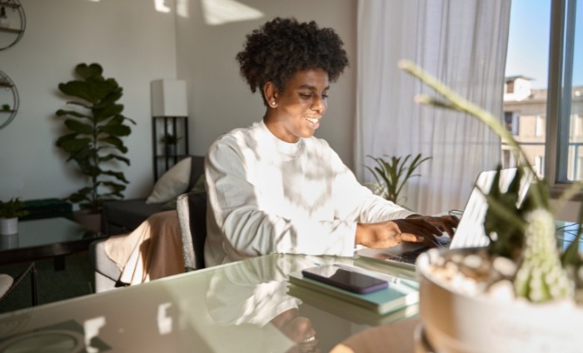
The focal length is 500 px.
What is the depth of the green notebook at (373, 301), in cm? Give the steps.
Edges: (293, 272), (414, 304)
True span ~ 19.9 cm
Span in the image = sqrt((414 - 293)**2 + (304 - 272)**2) = 125 px
Distance from the camera = focal length * true span / span in the image = 500 * 19.9 / 125 = 79.6 cm
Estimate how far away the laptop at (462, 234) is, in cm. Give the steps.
Edges: (395, 263), (532, 177)
True span ~ 30.2 cm
Span in the image = sqrt((532 - 395)**2 + (263 - 177)**2) = 162 px
Distance from the camera = focal length * true span / span in the image = 500 * 30.2 / 162 = 93.2 cm
